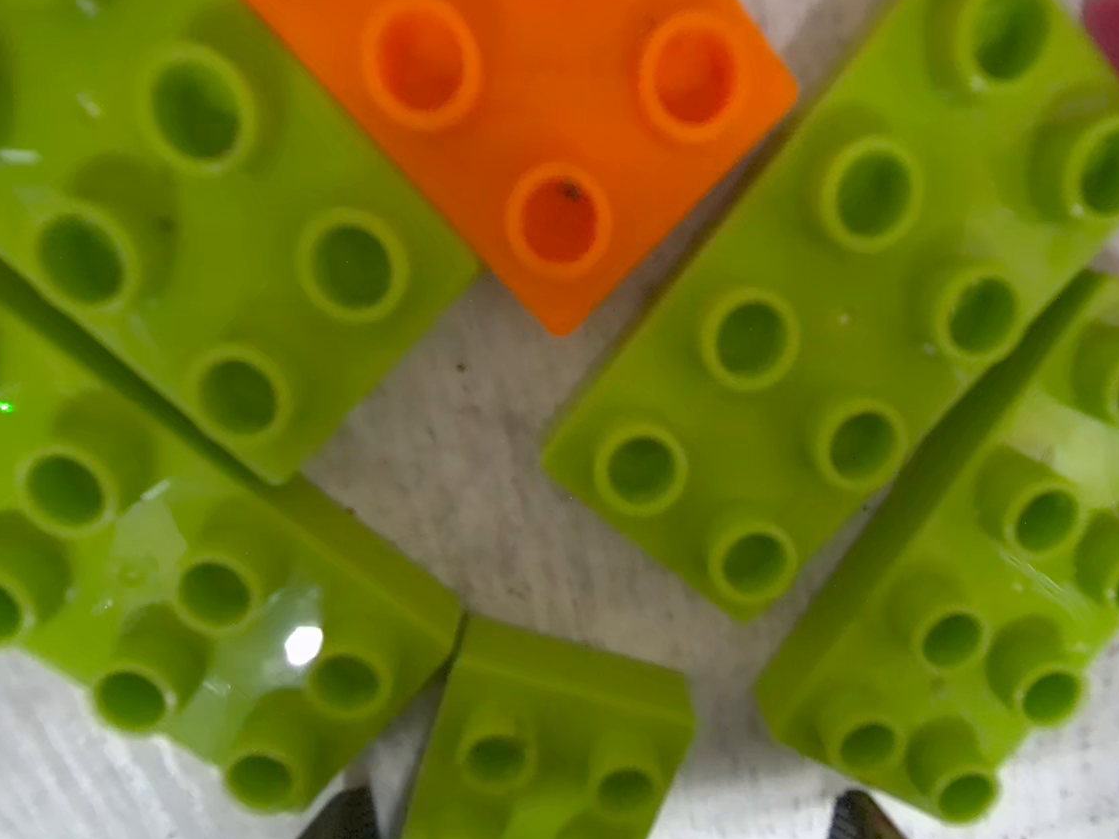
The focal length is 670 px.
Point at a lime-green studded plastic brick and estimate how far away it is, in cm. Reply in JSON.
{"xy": [978, 153], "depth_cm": 6.6}
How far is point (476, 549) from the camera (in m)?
0.089
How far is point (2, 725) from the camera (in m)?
0.092
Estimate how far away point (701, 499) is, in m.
0.076
